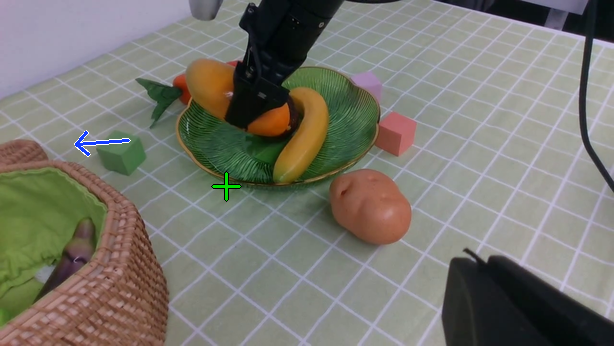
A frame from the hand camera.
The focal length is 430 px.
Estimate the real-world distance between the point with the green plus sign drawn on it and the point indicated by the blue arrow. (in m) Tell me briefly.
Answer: Approximately 0.221m.
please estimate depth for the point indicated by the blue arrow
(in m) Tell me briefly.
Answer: Looks like 0.563m.
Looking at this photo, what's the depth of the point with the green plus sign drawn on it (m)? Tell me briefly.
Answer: The camera is 0.499m from the point with the green plus sign drawn on it.
